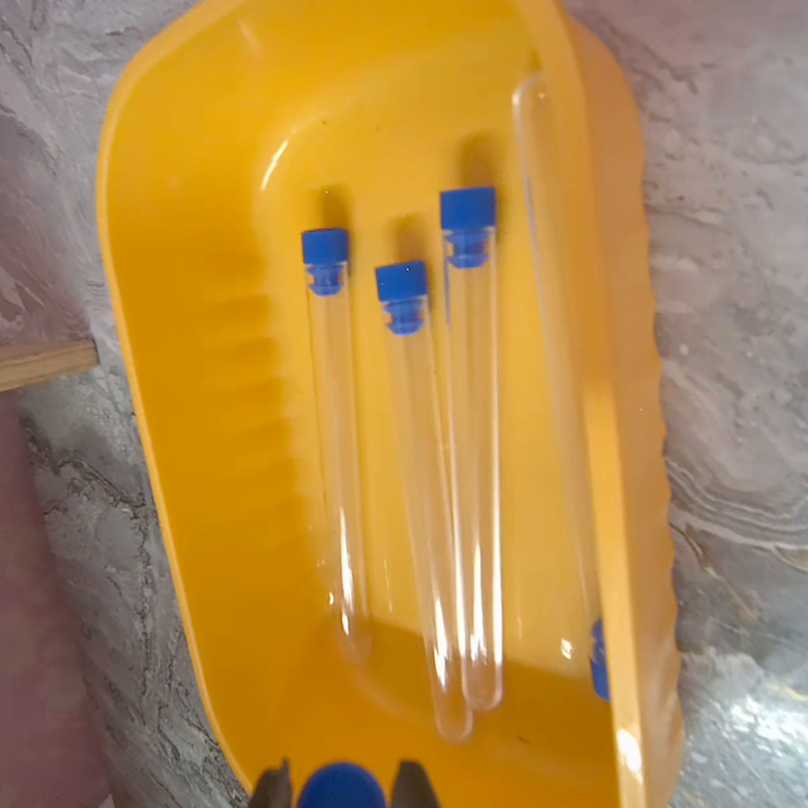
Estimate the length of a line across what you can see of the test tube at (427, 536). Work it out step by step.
Real size ≈ 16.2 cm
Endpoints: (400, 263), (448, 740)
Apparent size = √((448 - 400)² + (740 - 263)²) = 479 px
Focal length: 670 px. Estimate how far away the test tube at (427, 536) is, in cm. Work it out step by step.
Distance from the camera = focal length · real size / apparent size = 670 · 16.2 / 479 = 22.7 cm
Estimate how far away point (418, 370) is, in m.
0.22
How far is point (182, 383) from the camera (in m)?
0.24
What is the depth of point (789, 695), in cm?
17.6
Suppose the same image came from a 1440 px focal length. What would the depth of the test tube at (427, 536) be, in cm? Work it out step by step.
Distance from the camera = focal length · real size / apparent size = 1440 · 16.2 / 479 = 48.7 cm
